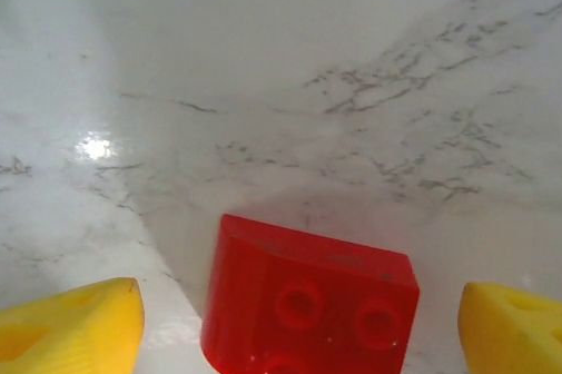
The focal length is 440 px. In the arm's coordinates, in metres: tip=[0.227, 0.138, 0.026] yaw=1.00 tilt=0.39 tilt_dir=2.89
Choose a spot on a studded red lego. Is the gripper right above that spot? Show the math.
Studded red lego: pixel (311, 293)
Going straight down, the gripper lands at: (302, 304)
Error right in the image ≈ 0.001 m
Error up in the image ≈ 0.003 m
Image right, in the arm's axes = (cos(yaw), sin(yaw)) = (cos(1.00), sin(1.00)) = (0.540, 0.841)
Image up, in the arm's axes = (-sin(yaw), cos(yaw)) = (-0.841, 0.540)
Move = error right · image right + error up · image up = 0.001 · (0.540, 0.841) + 0.003 · (-0.841, 0.540) = (-0.002, 0.002) m
Goal = tip + move = (0.227, 0.138) + (-0.002, 0.002) = (0.225, 0.140) m
Length of the move = √((-0.002)² + 0.002²) = 0.003 m
Lined up (within 0.02 m)? 0.003 < 0.02, so yes
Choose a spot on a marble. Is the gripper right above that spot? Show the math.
Marble: pixel (94, 147)
Going straight down, the gripper lands at: (302, 304)
Error right in the image ≈ -0.057 m
Error up in the image ≈ 0.031 m
Image right, in the arm's axes = (cos(yaw), sin(yaw)) = (cos(1.00), sin(1.00)) = (0.540, 0.841)
Image up, in the arm's axes = (-sin(yaw), cos(yaw)) = (-0.841, 0.540)
Move = error right · image right + error up · image up = -0.057 · (0.540, 0.841) + 0.031 · (-0.841, 0.540) = (-0.057, -0.031) m
Goal = tip + move = (0.227, 0.138) + (-0.057, -0.031) = (0.170, 0.107) m
Length of the move = √((-0.057)² + (-0.031)²) = 0.065 m
Lined up (within 0.02 m)? 0.065 ≥ 0.02, so no
